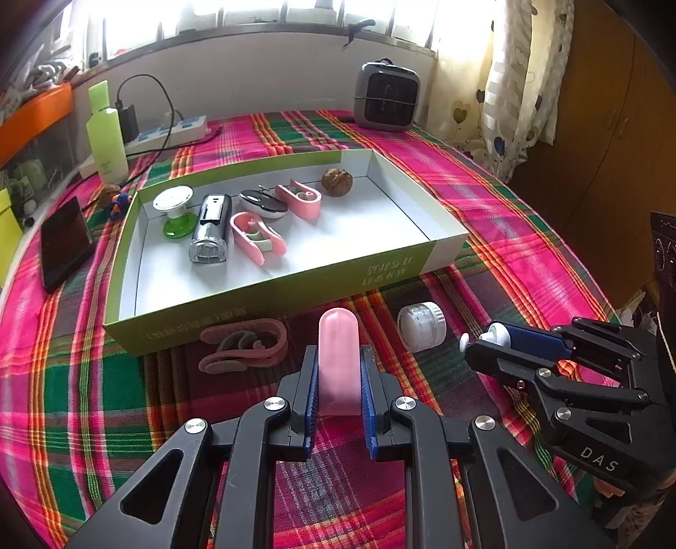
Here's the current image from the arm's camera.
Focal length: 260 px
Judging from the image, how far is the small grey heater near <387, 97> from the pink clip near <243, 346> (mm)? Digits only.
450
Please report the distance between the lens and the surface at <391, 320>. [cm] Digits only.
16.1
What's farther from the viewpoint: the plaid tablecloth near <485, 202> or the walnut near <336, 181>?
plaid tablecloth
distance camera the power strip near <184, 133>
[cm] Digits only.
30.9
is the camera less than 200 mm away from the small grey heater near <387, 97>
no
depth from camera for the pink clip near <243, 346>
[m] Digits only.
0.126
